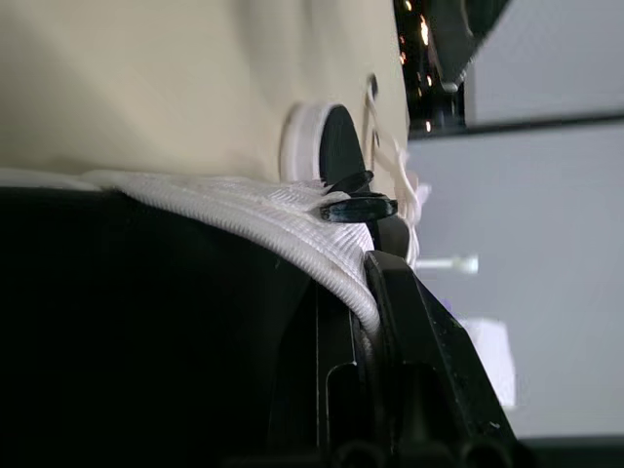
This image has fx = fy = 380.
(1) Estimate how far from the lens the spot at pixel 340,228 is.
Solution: Somewhere near 88 mm.
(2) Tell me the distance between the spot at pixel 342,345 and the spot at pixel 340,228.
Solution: approx 32 mm
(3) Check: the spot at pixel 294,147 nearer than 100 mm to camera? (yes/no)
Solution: No
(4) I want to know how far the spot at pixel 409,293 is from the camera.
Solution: 71 mm.
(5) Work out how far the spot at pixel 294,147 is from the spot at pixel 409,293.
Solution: Roughly 134 mm in a straight line.
